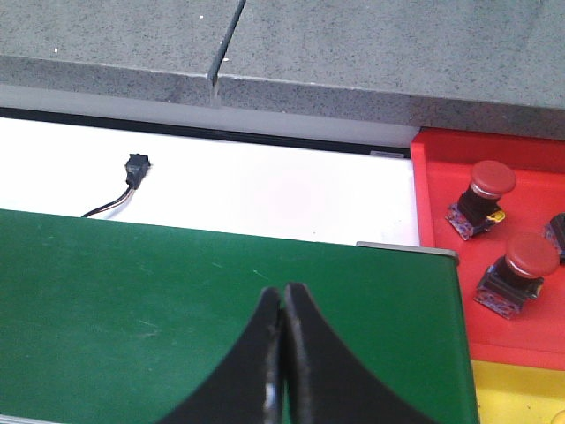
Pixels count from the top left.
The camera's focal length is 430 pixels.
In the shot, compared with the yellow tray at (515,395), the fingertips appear higher.
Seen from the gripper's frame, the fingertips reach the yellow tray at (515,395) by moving 17.5 centimetres right, 18.5 centimetres down and 16.5 centimetres forward.
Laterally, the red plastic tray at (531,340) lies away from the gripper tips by 20.3 centimetres right.
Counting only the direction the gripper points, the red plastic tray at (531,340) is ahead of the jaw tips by 20.2 centimetres.
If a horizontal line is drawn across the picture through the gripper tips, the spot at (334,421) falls below it.
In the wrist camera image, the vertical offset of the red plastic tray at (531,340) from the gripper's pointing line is 16.3 centimetres down.
